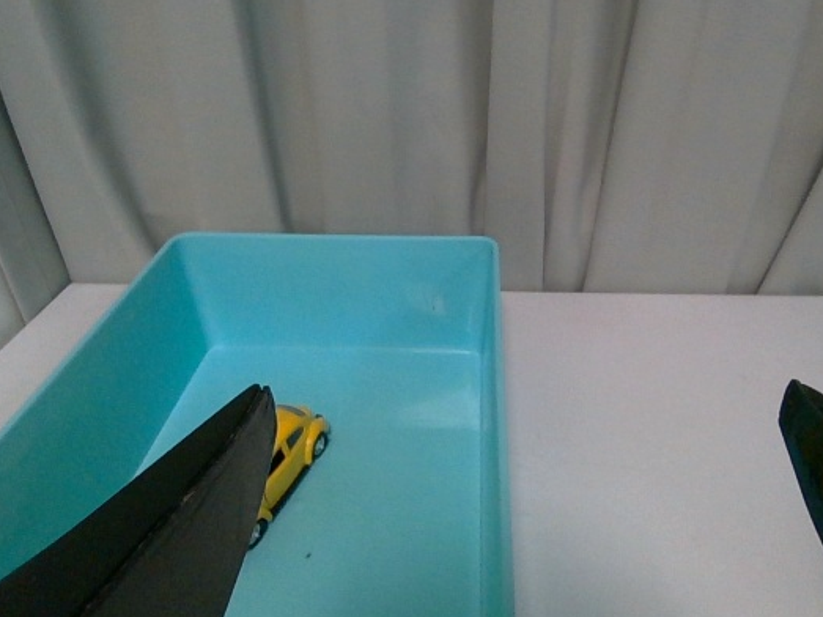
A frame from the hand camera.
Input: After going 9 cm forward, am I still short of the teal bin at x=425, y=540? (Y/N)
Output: Y.
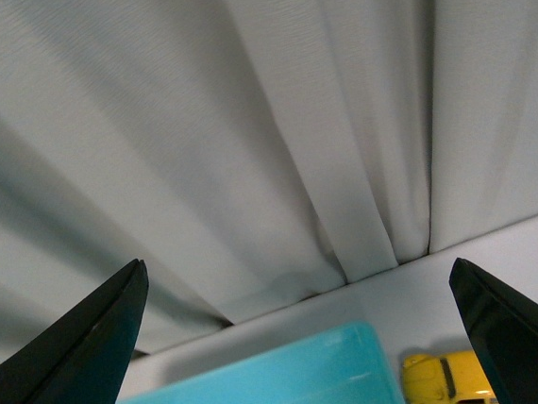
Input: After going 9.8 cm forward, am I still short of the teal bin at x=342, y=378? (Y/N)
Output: Y.
